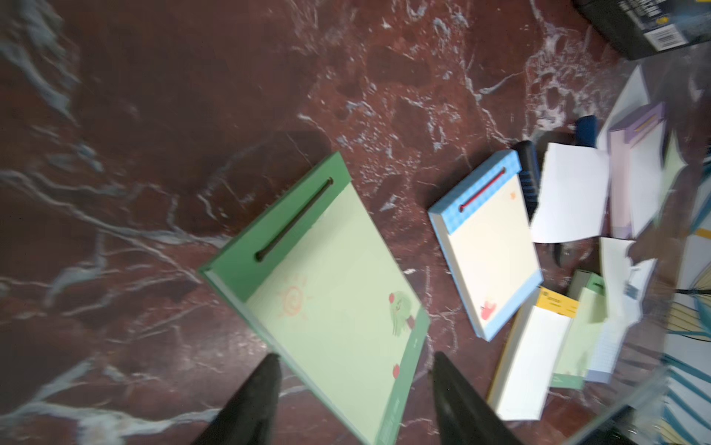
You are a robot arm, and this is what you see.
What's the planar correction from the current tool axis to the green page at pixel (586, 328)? Move the gripper 30.8cm right and 17.8cm down.
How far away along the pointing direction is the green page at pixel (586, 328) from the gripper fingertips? Estimated 17.2cm.
